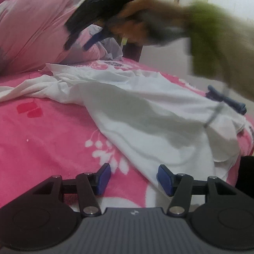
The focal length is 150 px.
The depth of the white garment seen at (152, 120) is 218 mm.
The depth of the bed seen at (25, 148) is 146 mm.
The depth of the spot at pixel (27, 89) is 256 mm.
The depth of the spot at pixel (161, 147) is 182 mm.
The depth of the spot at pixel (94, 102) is 233 mm.
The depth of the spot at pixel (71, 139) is 183 mm.
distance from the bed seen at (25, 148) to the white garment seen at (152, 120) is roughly 185 mm
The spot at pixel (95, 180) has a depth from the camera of 100 mm.
